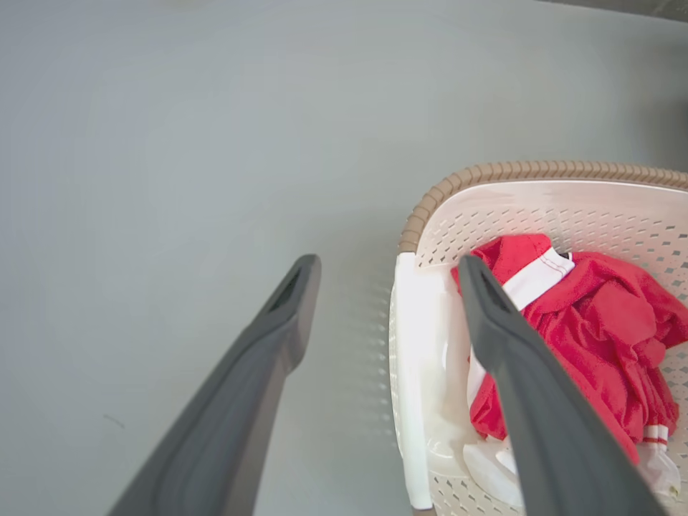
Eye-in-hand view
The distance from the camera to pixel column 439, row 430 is 28 cm.
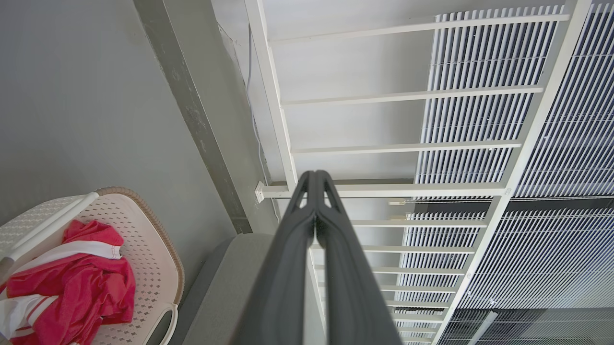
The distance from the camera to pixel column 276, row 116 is 77 cm.
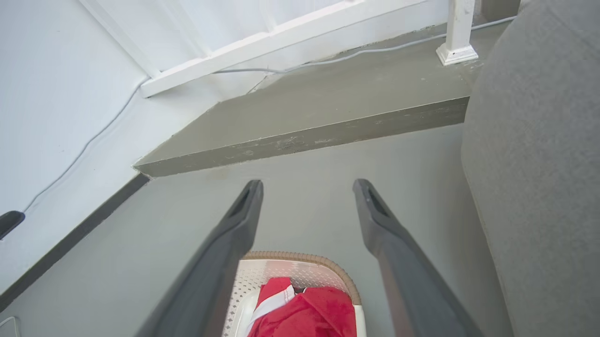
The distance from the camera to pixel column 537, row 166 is 16 cm.
